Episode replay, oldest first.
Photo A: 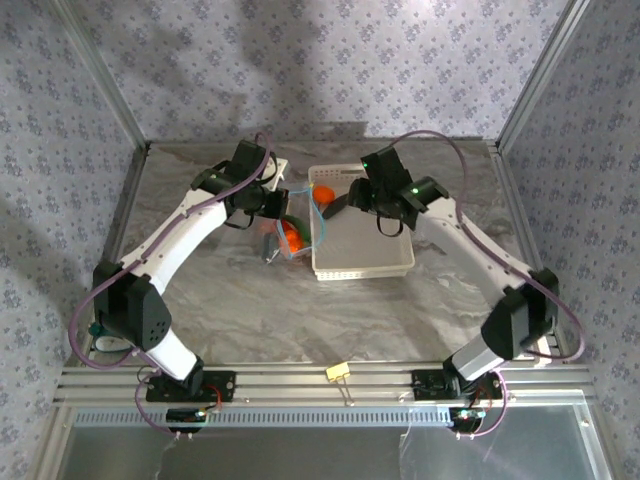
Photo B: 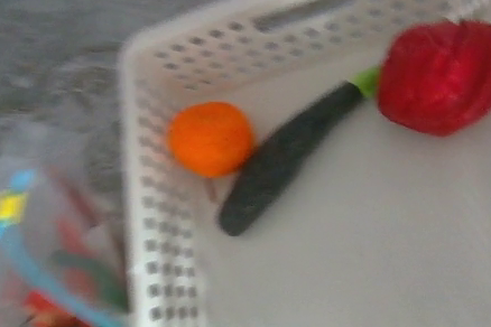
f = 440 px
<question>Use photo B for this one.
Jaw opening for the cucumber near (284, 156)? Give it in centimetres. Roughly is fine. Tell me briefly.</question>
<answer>The breadth of the cucumber near (284, 156) is about 3 cm.</answer>
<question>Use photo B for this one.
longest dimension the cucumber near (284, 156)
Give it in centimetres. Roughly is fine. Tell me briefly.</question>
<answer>Along its longest axis, the cucumber near (284, 156) measures 15 cm.</answer>
